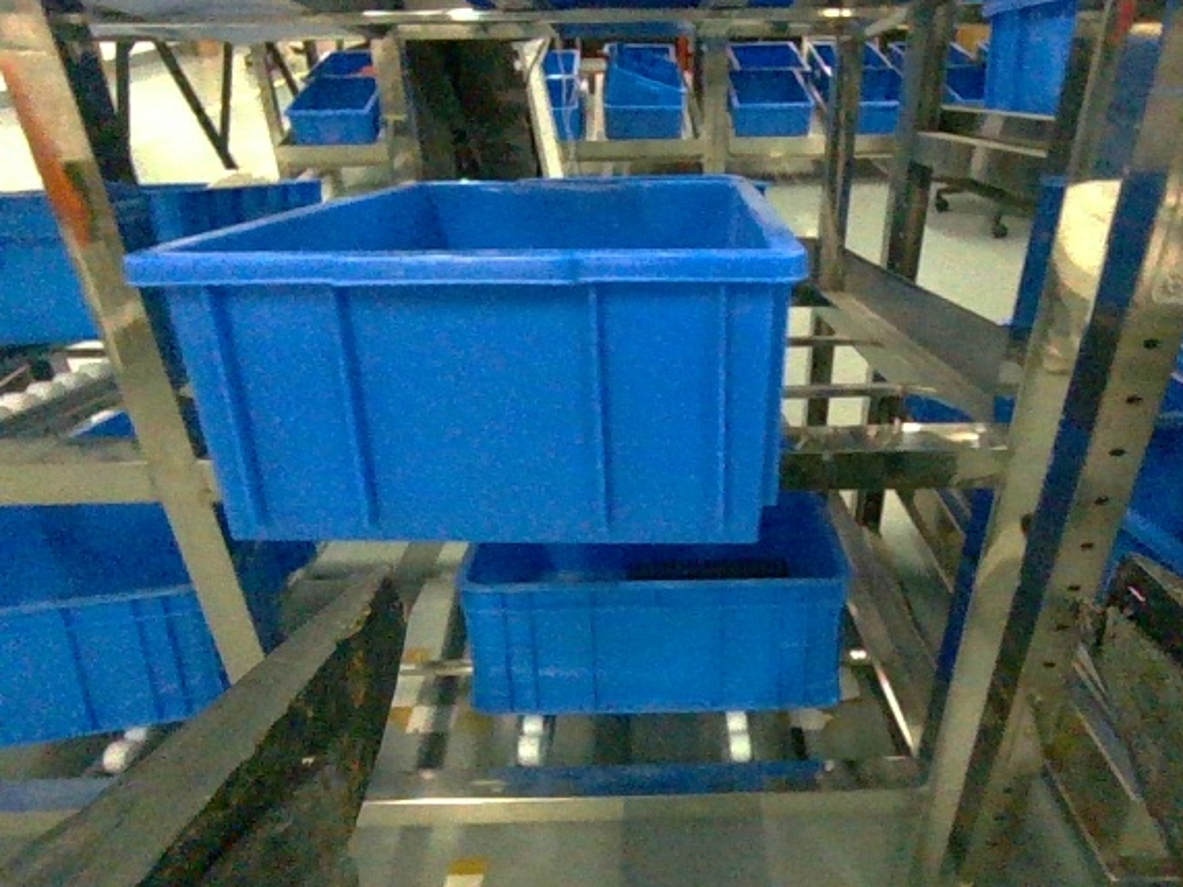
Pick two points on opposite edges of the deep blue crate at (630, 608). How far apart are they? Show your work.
True size ≈ 39.1 cm
Opposite edges: (467, 616), (844, 598)
Size in the image = √((844 − 467)² + (616 − 598)²) = 377 px
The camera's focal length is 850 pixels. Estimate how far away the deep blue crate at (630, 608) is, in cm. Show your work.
Distance from the camera = focal length × true size / size in the image = 850 × 39.1 / 377 = 88.2 cm
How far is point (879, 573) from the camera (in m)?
1.154
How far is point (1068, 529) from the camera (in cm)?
72.8
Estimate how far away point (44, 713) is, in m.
0.870
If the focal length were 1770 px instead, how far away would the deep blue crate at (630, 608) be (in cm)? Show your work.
Distance from the camera = focal length × true size / size in the image = 1770 × 39.1 / 377 = 183.6 cm
